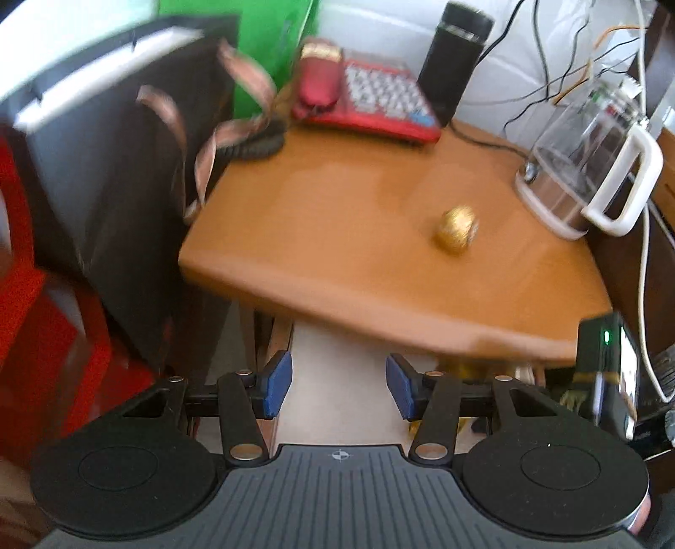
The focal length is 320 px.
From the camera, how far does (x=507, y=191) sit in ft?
1.18

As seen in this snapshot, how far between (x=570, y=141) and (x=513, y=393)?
38.0 centimetres

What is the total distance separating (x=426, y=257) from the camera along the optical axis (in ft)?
0.85

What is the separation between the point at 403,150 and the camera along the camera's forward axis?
34.5cm

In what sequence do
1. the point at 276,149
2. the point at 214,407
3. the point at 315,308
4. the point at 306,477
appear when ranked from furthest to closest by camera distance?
the point at 276,149 > the point at 315,308 > the point at 214,407 > the point at 306,477

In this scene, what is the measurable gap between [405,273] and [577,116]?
1.018 ft

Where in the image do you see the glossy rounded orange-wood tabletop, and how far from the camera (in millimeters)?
[338, 220], 255 millimeters

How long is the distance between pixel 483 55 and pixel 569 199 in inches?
11.38

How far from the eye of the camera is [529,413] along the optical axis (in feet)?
0.23

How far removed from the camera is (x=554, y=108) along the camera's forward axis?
0.41 m

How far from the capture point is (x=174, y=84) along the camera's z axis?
16.2cm

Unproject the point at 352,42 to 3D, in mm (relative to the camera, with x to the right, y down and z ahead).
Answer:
(26, -389, 398)

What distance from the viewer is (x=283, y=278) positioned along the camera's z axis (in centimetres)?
21.3

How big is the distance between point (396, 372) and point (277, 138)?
25.8 centimetres

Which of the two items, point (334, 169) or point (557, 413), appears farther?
point (334, 169)

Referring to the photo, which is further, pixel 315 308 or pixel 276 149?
pixel 276 149

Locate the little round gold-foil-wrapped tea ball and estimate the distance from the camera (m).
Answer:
[457,228], 0.240 m

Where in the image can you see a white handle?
(616, 174)

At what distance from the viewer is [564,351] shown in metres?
0.24

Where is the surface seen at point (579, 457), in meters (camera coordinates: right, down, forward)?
(0.052, 0.038, 0.045)
